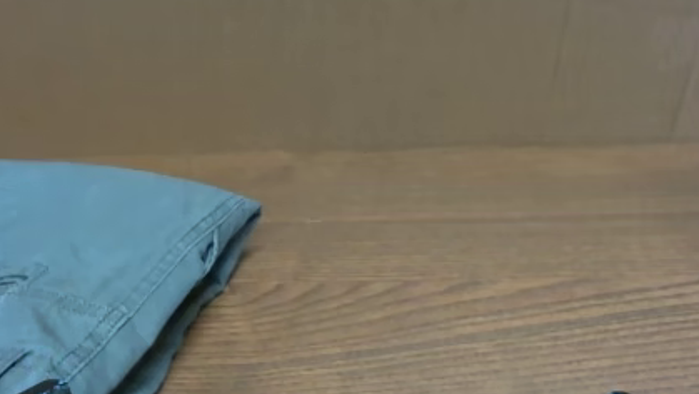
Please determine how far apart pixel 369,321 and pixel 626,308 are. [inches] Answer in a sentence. Between pixel 369,321 and pixel 626,308, the distance is 7.0 inches.
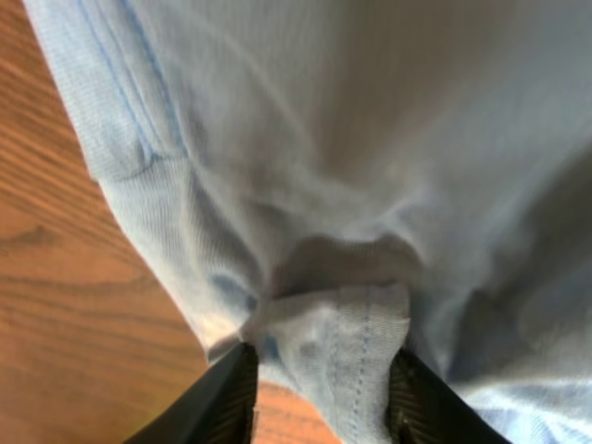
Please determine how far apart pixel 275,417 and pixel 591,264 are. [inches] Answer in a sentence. Between pixel 275,417 and pixel 591,264, the distance is 4.5 inches.
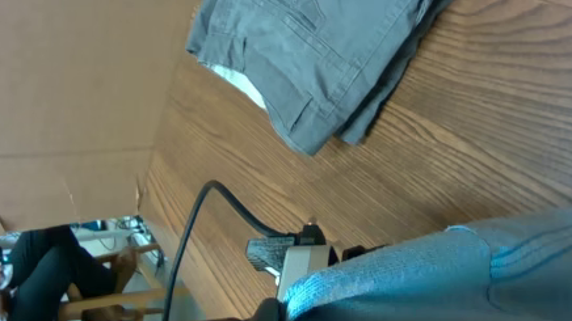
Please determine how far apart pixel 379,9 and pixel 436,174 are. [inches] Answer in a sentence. Between pixel 379,9 and pixel 436,174, the distance is 6.2 inches.
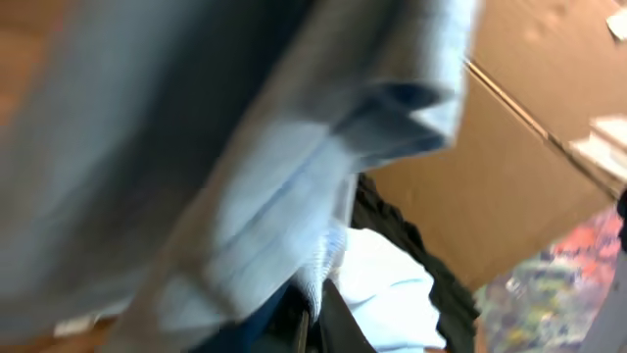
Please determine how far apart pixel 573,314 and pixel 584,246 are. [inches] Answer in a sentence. Between pixel 573,314 and pixel 584,246, the distance is 6.8 inches.
